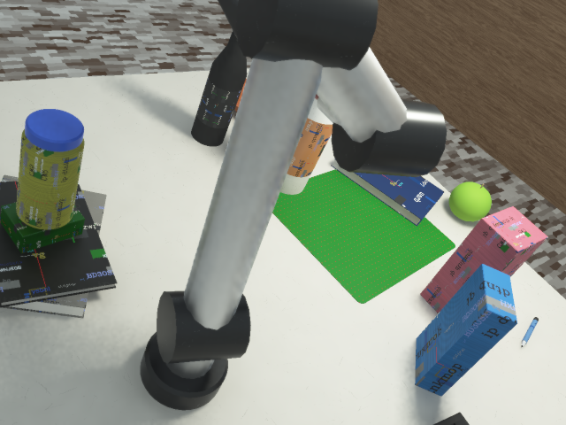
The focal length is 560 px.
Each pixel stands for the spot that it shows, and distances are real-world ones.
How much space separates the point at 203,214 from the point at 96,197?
0.162 meters

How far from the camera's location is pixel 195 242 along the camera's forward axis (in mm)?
807

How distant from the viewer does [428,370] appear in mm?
740

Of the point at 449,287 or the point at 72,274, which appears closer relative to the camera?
the point at 72,274

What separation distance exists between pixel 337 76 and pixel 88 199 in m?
0.460

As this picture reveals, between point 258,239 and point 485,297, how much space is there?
320 mm

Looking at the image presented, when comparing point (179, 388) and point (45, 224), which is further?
point (45, 224)

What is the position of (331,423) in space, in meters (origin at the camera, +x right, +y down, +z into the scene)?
(0.057, 0.251, 0.672)

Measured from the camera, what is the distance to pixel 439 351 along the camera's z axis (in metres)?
0.734

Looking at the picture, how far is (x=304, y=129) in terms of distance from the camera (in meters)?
0.884

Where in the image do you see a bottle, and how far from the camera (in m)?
(220, 95), 0.921 m

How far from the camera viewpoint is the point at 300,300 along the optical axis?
0.799 metres

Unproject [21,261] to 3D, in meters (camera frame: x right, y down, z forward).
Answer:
(-0.302, 0.057, 0.642)

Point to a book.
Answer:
[43,264]

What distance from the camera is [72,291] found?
0.643 meters

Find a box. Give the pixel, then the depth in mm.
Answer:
[489,247], 796 mm

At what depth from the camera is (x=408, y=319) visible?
2.792 ft

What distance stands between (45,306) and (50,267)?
46 millimetres

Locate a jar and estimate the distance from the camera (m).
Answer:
(49, 168), 0.584 m

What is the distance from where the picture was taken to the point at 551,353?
0.913m
